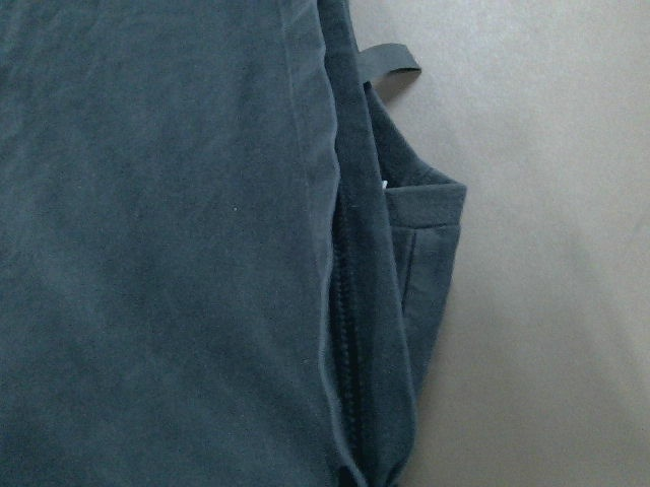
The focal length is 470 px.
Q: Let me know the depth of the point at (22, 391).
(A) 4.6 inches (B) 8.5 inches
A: B
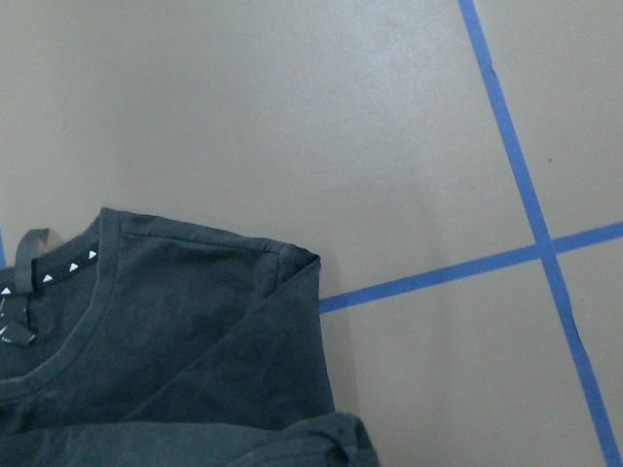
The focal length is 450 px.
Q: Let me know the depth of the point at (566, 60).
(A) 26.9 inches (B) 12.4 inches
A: B
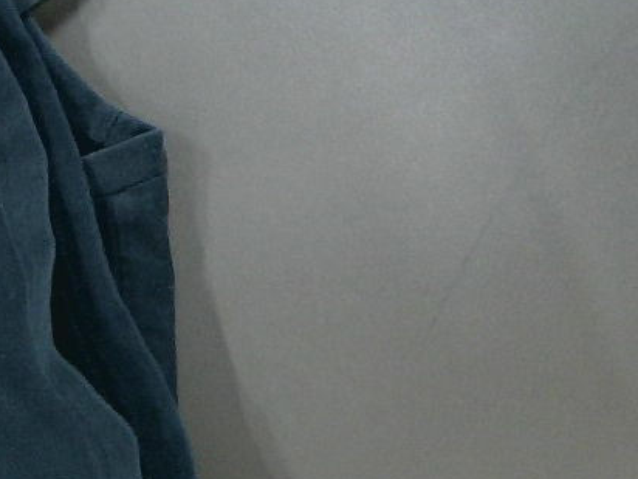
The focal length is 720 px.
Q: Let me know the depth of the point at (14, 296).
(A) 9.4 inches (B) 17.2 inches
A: A
